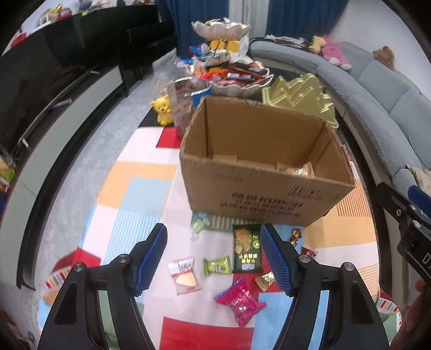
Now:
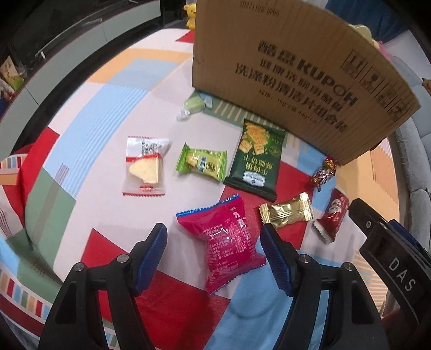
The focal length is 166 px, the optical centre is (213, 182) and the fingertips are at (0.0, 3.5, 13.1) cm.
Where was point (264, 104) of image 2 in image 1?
[243, 214]
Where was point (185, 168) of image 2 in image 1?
[208, 273]
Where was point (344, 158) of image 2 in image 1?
[306, 224]
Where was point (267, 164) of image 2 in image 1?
[253, 255]
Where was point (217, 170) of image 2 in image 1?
[227, 269]
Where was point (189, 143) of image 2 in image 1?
[206, 257]
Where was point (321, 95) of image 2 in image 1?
[278, 207]
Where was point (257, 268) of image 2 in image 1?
[263, 308]
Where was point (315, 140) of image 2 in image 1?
[282, 222]
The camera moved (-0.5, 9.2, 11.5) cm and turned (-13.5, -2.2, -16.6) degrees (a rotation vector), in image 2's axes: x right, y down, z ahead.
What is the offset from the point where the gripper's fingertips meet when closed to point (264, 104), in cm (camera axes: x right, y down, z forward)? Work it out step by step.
Same point in image 1: (243, 214)
Lens distortion: too large to triangulate
Depth by eye ≈ 16.5 cm
Right of the camera ≈ 5.7 cm
Down from the camera ≈ -8.8 cm
Offset = (right, down, depth) - fingertips = (5.7, -8.8, 16.5) - (0.0, 3.5, 13.1) = (5.7, -12.3, 3.4) cm
Would closing now pinch that exact spot? no
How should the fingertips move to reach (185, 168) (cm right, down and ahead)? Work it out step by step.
Same point in image 1: (208, 273)
Lens distortion: too large to triangulate
Depth by eye ≈ 15.0 cm
Right of the camera ≈ -2.6 cm
Down from the camera ≈ -1.4 cm
Offset = (right, down, depth) - fingertips = (-2.6, -1.4, 15.0) - (0.0, 3.5, 13.1) = (-2.6, -4.9, 1.9) cm
Would closing now pinch that exact spot? no
